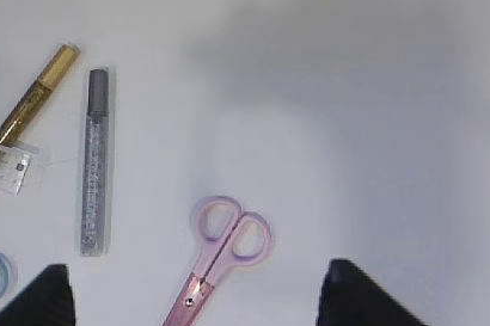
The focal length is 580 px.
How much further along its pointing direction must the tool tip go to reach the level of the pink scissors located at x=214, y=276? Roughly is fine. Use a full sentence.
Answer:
The remaining forward travel before the fingers are even with the pink scissors located at x=214, y=276 is 22 centimetres.
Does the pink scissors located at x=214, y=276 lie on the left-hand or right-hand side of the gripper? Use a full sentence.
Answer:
To center on the pink scissors located at x=214, y=276, the arm must translate right.
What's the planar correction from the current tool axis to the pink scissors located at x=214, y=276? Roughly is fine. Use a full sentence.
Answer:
It's 2 centimetres right and 16 centimetres down in the gripper's frame.
